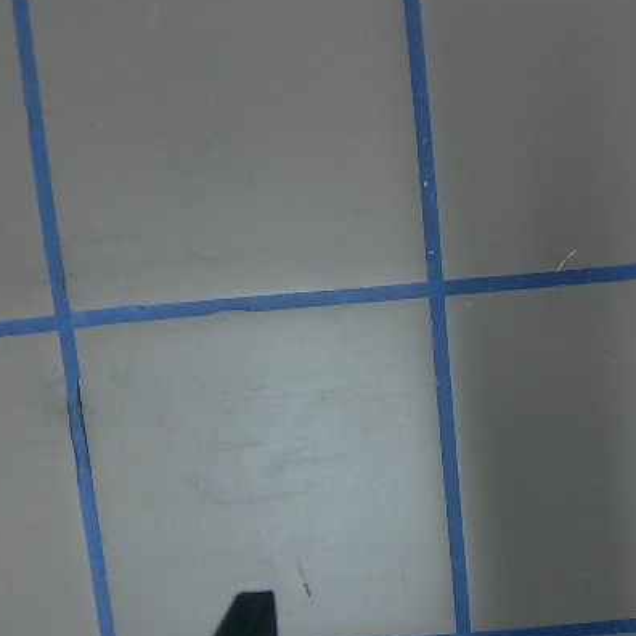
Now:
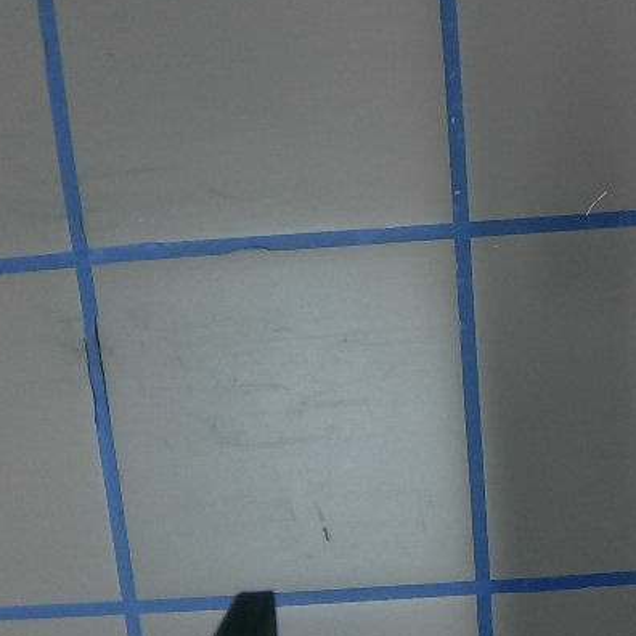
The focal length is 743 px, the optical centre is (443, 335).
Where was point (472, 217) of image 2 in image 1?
[446, 276]
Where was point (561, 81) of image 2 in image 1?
[528, 145]
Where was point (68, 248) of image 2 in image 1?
[50, 312]
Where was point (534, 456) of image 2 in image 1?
[511, 509]
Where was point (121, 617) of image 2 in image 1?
out of view
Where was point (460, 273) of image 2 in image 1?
[435, 331]
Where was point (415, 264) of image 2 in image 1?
[391, 322]
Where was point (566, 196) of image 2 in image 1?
[536, 255]
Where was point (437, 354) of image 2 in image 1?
[414, 409]
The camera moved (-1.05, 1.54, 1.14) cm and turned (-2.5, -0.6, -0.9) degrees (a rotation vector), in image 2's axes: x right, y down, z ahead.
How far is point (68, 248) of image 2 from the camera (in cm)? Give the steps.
Match in image 1: (50, 312)
Lens distortion: small
With the camera's turn undone = (50, 312) rotated by (2.5, 0.6, 0.9) degrees = (60, 274)
Shift in y = 274 - 248 = 26 px
Pixels from centre = 274 - 335 = -61 px
Depth = (focal length × move down - pixels from centre × move ahead) / shift = (743 × 1.54 - (-61) × 1.14) / 26 = (1144.22 - (-69.54)) / 26 = 1213.76 / 26 = 46.7 cm
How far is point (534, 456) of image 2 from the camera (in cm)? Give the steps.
Match in image 1: (511, 509)
Lens distortion: small
With the camera's turn undone = (511, 509) rotated by (2.5, 0.6, 0.9) degrees = (516, 476)
Shift in y = 476 - 456 = 20 px
Pixels from centre = 476 - 335 = 141 px
Depth = (focal length × move down - pixels from centre × move ahead) / shift = (743 × 1.54 - 141 × 1.14) / 20 = (1144.22 - 160.74) / 20 = 983.48 / 20 = 49.2 cm
